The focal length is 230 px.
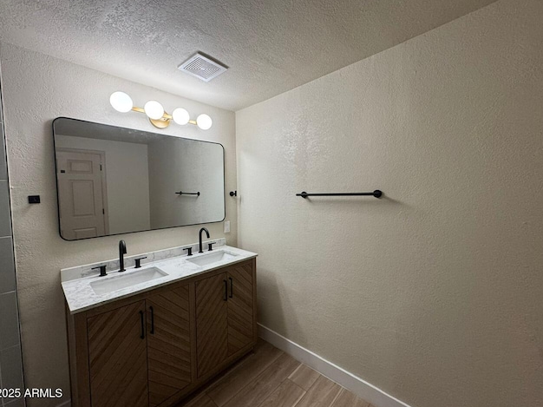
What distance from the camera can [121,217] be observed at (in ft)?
5.50

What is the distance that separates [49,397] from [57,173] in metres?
1.37

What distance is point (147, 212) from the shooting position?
182cm

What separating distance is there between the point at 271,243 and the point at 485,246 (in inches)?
57.6

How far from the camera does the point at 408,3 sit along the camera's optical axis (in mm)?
1035

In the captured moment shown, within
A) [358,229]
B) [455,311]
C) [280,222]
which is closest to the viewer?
[455,311]

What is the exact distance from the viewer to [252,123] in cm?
220

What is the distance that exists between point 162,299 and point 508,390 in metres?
1.86

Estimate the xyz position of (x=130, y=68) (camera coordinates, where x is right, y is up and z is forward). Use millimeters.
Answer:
(-954, 909, 1533)

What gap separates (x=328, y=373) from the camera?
5.71 feet

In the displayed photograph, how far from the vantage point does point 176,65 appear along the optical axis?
59.1 inches

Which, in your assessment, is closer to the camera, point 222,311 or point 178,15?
point 178,15

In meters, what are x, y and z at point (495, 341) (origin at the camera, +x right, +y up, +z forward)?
(1.09, -0.67, 1.11)

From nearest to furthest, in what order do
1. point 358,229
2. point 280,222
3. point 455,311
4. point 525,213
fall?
point 525,213 → point 455,311 → point 358,229 → point 280,222

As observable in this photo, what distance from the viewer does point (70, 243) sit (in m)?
1.47

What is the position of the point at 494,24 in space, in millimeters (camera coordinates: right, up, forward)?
(1028, 824, 1053)

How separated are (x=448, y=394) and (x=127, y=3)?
2.52 m

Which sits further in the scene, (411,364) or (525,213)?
(411,364)

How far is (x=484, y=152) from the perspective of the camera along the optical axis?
3.63 feet

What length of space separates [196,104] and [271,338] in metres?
2.28

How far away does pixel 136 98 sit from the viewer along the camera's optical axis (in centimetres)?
173

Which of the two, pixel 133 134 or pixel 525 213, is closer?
pixel 525 213

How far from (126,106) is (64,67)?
38 centimetres
